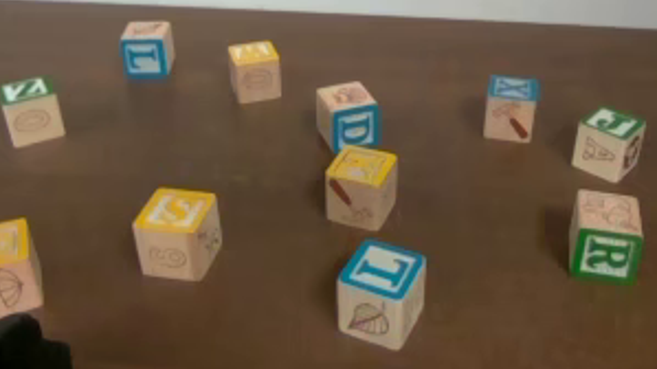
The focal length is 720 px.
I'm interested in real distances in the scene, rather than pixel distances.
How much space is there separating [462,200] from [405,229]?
4.1cm

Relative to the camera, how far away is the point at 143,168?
17.19 inches

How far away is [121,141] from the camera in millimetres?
462

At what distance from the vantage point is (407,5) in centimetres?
60.4

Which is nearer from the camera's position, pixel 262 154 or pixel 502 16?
pixel 262 154

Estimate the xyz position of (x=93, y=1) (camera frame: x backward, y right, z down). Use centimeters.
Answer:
(-64.7, -21.0, -16.6)

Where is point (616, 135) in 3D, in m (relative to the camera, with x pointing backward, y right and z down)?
(-0.395, 0.166, -0.028)

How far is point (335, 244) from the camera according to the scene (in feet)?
1.230

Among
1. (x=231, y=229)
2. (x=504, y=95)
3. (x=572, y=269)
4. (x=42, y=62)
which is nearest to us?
(x=572, y=269)

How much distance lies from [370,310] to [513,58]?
0.994 feet

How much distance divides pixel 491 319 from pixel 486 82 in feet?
0.758

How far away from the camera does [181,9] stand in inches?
24.86

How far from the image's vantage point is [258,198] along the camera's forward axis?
40.8cm

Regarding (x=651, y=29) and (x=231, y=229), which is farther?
(x=651, y=29)

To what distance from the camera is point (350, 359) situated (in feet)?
1.037

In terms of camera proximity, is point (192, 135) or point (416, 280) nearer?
point (416, 280)

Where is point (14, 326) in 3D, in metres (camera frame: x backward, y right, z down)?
(-0.091, -0.037, 0.016)

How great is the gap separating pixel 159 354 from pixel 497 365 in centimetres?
14.5

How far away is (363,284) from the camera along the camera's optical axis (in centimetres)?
30.8

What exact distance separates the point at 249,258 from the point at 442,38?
0.949 feet

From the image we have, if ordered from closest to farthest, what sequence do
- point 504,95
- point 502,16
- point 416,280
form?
point 416,280 < point 504,95 < point 502,16

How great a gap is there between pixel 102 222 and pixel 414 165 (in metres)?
0.177

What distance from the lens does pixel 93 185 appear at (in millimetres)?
424
